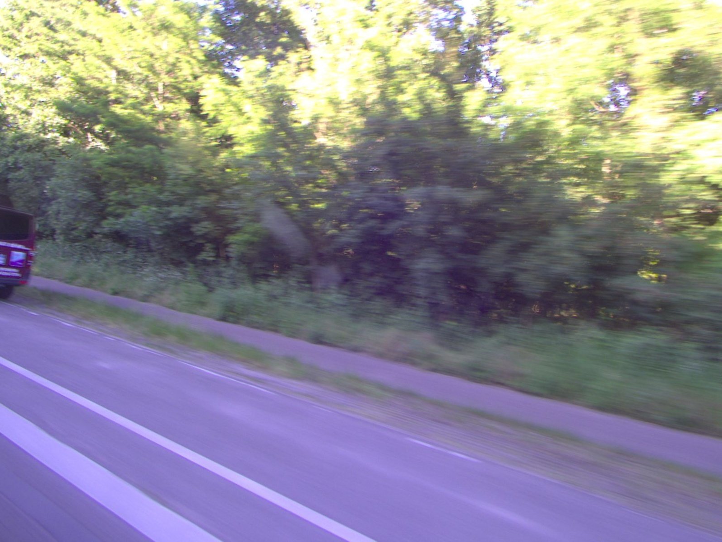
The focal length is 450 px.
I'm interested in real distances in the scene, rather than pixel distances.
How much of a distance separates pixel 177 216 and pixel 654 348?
43.2 ft

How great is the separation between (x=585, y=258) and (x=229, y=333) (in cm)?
805

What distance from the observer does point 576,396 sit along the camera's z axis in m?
7.37

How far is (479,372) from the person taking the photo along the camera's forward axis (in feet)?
27.1

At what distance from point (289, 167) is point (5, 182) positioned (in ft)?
76.2

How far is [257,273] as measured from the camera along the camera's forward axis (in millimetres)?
14119

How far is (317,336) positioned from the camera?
1029 cm

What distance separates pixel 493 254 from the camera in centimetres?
920

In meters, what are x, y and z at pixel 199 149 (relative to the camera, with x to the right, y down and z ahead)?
(-4.72, -3.44, 13.44)

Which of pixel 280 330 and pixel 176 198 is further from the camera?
pixel 176 198

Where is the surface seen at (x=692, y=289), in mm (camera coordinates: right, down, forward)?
(6839, 373, 8857)

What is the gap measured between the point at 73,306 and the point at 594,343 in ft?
38.8

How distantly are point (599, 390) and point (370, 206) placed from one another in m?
5.53

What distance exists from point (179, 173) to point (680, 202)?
541 inches

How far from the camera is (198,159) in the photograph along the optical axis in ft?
42.8

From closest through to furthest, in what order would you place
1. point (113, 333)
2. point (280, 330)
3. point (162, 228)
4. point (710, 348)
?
point (710, 348) → point (113, 333) → point (280, 330) → point (162, 228)

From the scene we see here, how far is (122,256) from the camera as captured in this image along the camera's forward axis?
1761 cm

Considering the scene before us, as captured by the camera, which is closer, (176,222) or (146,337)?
(146,337)

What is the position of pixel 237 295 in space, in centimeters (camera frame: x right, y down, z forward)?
(-331, 64, 1211)

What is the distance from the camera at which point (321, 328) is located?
412 inches

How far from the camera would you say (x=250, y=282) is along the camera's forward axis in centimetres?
1382

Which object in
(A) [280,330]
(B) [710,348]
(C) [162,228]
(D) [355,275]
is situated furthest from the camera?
(C) [162,228]
